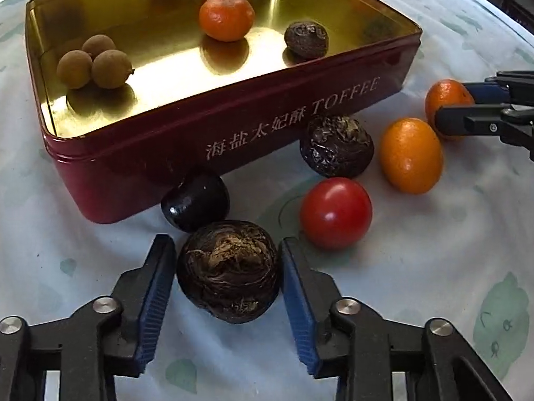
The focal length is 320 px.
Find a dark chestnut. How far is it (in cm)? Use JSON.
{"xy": [227, 263], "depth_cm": 10.2}
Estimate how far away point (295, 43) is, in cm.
22.1
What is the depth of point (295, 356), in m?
0.10
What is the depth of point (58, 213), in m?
0.13
